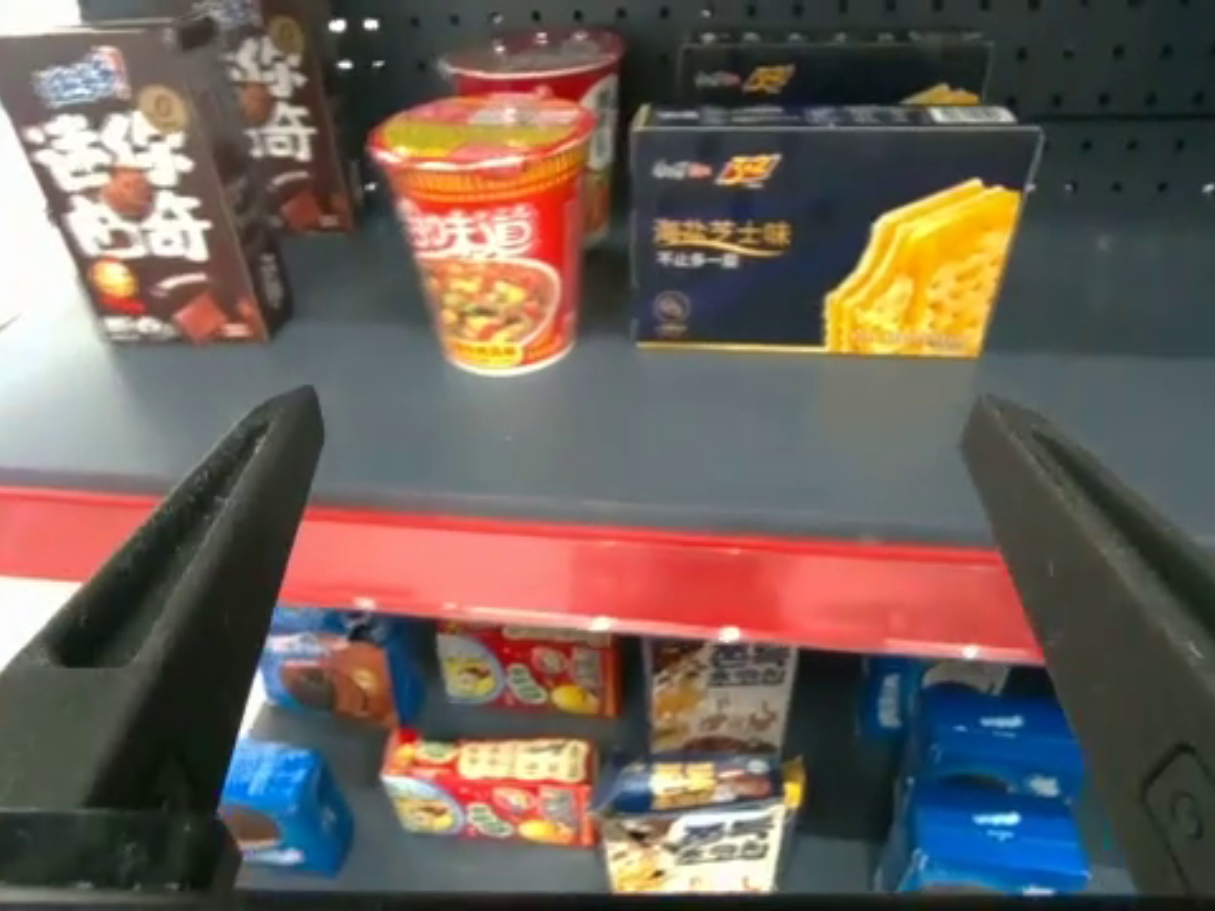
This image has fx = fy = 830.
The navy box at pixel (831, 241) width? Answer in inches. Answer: Probably around 4.1 in.
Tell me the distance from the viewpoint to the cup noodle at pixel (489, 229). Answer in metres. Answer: About 0.331 m.
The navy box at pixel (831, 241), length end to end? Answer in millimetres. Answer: Around 158 mm, longest side.
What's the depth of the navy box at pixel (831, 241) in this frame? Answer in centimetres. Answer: It's roughly 34.9 cm from the lens.
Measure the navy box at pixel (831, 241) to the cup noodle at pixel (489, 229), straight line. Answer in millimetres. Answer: Around 144 mm.
